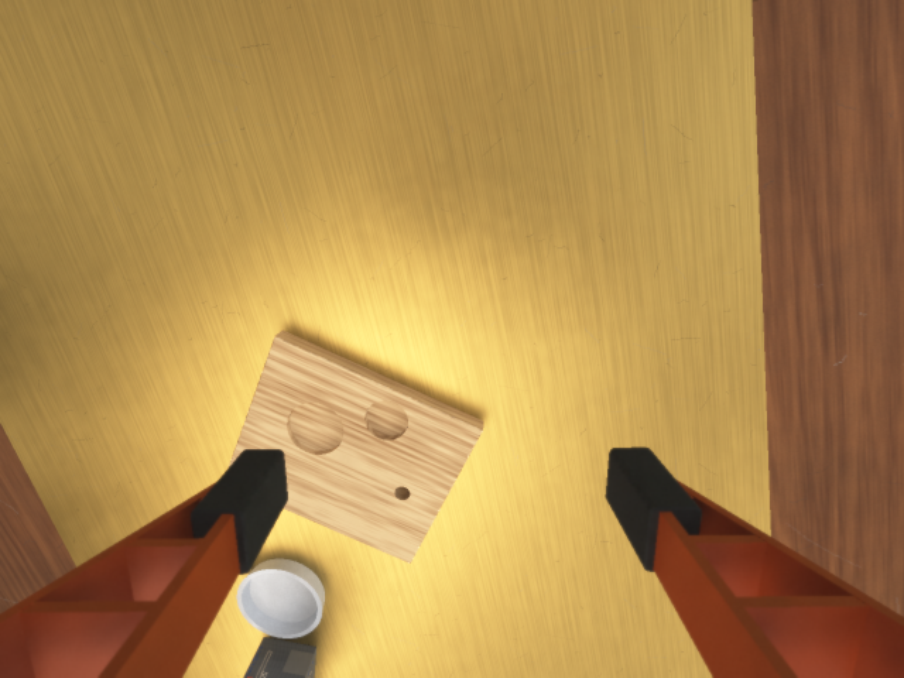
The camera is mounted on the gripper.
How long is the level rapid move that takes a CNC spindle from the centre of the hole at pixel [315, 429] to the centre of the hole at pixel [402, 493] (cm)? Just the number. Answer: 5.7
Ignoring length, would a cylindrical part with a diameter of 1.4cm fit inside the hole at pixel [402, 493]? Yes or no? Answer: no
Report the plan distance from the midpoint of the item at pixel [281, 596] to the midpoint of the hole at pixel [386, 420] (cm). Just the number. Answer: 14.1
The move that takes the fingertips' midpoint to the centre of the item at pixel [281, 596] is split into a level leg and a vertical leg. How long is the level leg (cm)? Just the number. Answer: 20.1
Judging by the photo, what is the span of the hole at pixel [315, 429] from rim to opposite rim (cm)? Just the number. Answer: 3.0
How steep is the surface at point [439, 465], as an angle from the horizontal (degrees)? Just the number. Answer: 0
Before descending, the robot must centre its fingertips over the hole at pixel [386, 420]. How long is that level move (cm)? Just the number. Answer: 6.1
